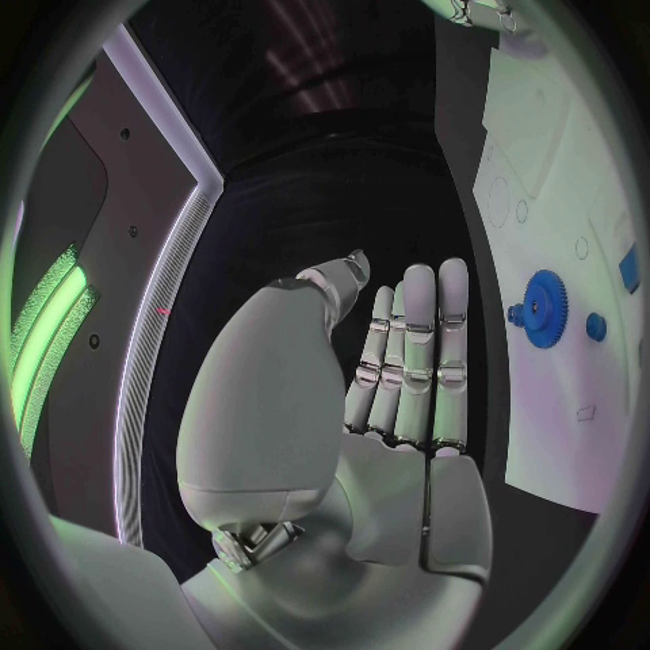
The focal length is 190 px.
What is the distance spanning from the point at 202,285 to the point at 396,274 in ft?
3.73

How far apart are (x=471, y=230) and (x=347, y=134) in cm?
115.1

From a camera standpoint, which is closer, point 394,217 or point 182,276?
point 394,217

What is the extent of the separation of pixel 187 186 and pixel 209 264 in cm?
78.0

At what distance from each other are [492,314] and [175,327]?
5.031ft

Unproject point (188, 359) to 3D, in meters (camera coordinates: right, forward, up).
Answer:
(-0.802, 0.881, -0.159)

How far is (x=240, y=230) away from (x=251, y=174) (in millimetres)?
574

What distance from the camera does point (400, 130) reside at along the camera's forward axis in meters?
0.85

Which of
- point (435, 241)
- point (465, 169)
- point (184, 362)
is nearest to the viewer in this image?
point (465, 169)

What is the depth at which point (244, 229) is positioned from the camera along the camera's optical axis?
104.1cm

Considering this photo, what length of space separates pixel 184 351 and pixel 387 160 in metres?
1.48

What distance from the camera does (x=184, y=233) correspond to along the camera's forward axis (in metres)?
1.14

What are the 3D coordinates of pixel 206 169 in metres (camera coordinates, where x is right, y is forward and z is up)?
(-1.127, 1.260, 1.162)

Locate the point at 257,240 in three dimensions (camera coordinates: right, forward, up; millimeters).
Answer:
(-393, 960, 386)

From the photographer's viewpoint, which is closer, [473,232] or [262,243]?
[473,232]

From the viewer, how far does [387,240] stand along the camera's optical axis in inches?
27.91

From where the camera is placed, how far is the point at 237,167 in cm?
136.0

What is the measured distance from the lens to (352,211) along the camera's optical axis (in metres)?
0.81

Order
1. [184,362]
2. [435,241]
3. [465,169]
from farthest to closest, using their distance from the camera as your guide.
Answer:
[184,362], [435,241], [465,169]

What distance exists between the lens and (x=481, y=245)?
253 mm

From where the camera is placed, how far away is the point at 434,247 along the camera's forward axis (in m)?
0.64

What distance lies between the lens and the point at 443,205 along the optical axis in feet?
2.20

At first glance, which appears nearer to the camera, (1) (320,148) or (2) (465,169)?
(2) (465,169)
